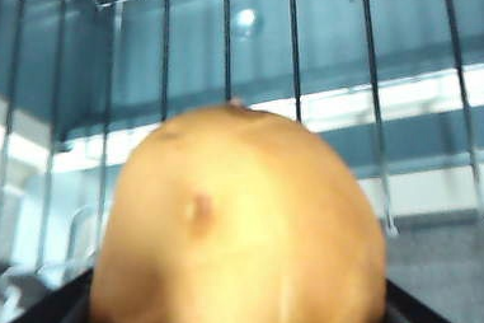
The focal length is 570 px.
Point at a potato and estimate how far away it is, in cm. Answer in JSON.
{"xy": [236, 302], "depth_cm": 9.0}
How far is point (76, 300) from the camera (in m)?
0.11
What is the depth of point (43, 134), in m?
0.22
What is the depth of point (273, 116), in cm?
11.3
